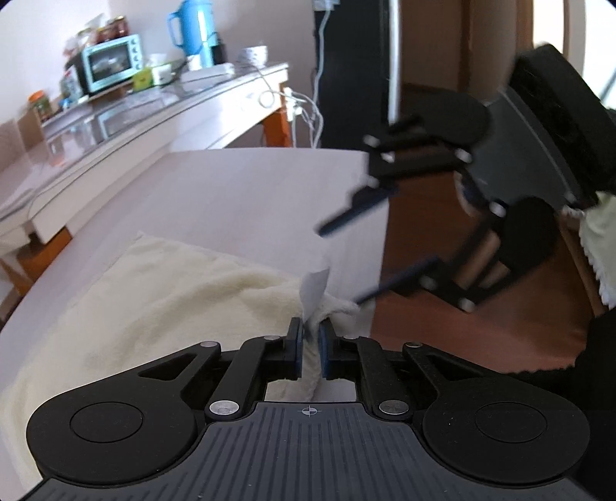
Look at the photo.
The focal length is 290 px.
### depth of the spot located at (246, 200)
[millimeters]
314 millimeters.

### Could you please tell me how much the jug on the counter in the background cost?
Sorry, the photo can't show that.

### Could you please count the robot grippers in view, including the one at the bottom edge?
Two grippers.

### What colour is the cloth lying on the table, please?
The cloth on the table is cream.

